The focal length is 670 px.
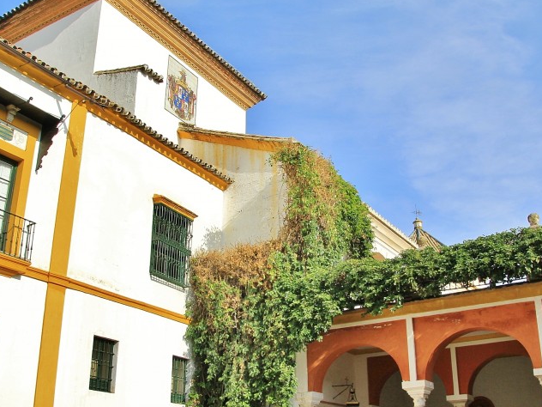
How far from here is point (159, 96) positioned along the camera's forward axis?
59.9 ft

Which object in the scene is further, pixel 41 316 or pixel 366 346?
pixel 366 346

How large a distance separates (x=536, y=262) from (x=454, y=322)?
7.10 feet

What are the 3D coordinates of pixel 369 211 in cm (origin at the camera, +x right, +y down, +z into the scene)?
(283, 24, 1936)

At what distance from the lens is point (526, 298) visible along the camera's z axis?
41.2ft

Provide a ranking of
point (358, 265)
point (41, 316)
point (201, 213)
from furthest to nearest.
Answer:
point (201, 213), point (358, 265), point (41, 316)

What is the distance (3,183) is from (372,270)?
7.14m

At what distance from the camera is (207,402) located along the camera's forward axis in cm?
1454

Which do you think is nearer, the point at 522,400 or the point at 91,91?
the point at 91,91

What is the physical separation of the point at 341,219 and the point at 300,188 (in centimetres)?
143

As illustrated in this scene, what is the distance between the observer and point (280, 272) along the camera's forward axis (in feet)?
48.6

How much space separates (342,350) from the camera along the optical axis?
47.7 ft

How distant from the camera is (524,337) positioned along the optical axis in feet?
41.1

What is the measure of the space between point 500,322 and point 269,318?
472cm

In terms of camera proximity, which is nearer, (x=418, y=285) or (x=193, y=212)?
(x=418, y=285)

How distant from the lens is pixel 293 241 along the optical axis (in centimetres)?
1533

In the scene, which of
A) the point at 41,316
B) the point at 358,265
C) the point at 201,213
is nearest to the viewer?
the point at 41,316

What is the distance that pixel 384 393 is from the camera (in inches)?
721

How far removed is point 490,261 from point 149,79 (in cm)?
993

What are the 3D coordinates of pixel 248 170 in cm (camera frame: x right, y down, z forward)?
(-58, -84, 1729)

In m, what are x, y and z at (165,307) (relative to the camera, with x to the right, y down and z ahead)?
(-2.29, 2.26, 14.56)

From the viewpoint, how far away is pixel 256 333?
1433 centimetres

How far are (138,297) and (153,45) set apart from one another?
28.4 ft
